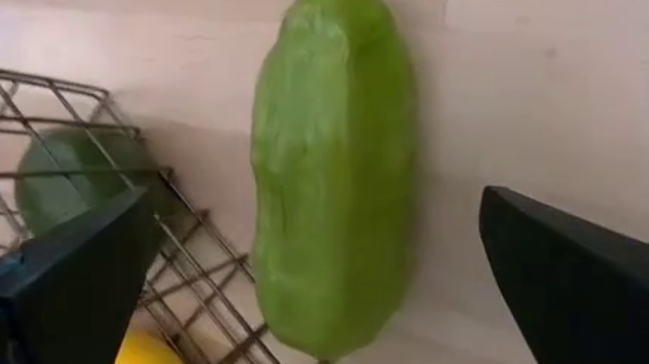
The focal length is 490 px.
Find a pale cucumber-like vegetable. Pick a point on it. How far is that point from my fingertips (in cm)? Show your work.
Where the fingertips would meet: at (329, 208), depth: about 10.9 cm
Pale cucumber-like vegetable: at (333, 115), depth: about 13.8 cm
Forward = object depth - fingertip depth = 13.8 - 10.9 = 2.9 cm
Right of the fingertips: about 0.4 cm
Down from the fingertips: about -2.1 cm
Straight-line distance = sqrt(forward^2 + right^2 + down^2) = sqrt(2.9^2 + 0.4^2 + (-2.1)^2) = 3.6 cm
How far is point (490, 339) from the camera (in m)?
0.165
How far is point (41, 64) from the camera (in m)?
0.268
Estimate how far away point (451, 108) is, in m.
0.168
